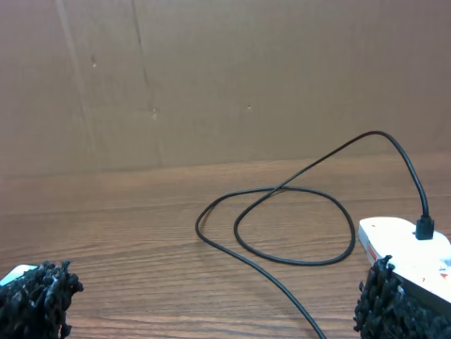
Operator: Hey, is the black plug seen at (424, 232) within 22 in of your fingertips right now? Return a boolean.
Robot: true
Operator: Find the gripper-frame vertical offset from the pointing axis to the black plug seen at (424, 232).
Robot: 4.1 in down
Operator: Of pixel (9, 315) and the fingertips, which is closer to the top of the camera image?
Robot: the fingertips
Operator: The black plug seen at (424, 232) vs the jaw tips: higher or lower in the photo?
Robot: higher
